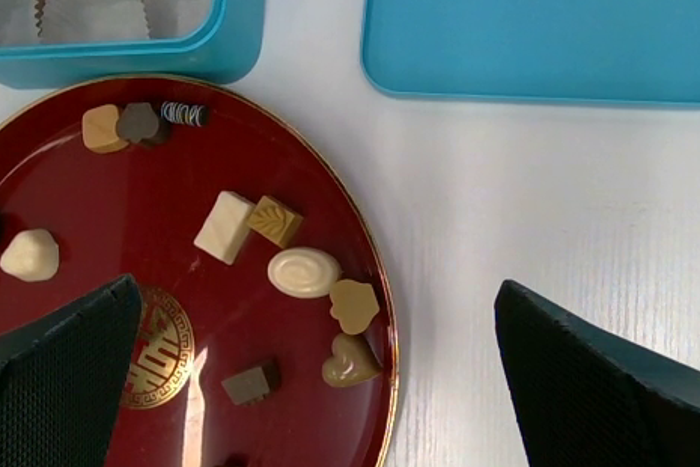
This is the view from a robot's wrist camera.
In the gripper's forward direction, the gap from the tips to the teal tray seen at <83, 62> measures 18.6 cm.
The chocolate seen at <303, 271> sits 15.3 cm from the gripper's fingertips.
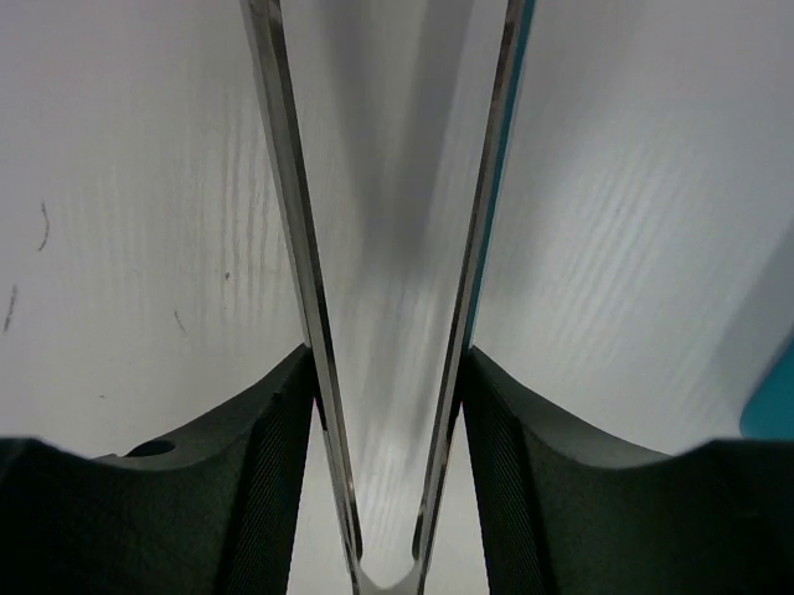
In the gripper's forward direction, the gap from the tips to the tweezers seen at <293, 248> measures 3.9 cm.
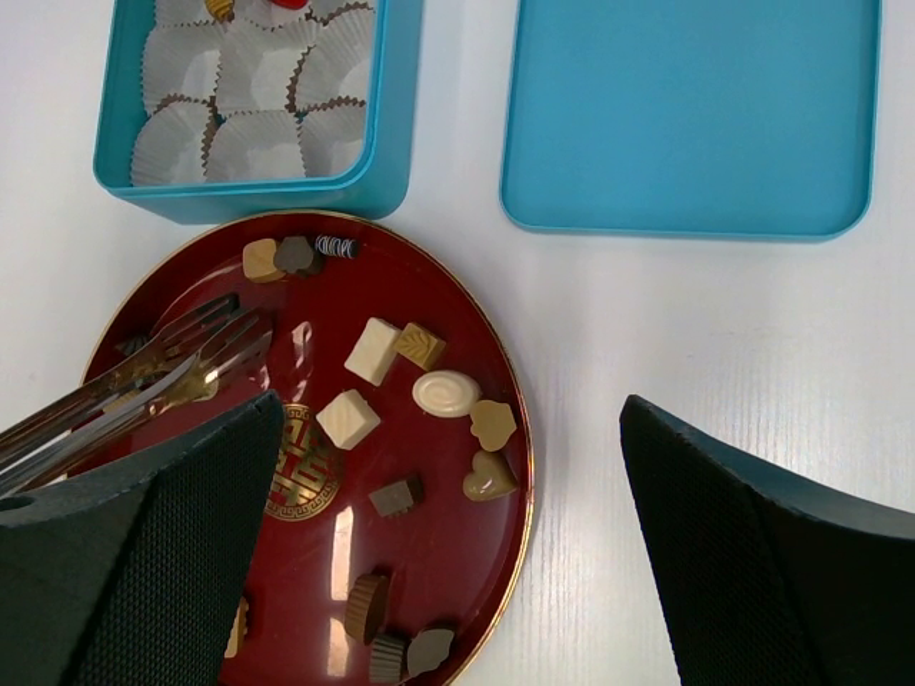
In the gripper's forward direction, the gap from the tips to the paper cups seen at <258, 136> measures 25.1 cm.
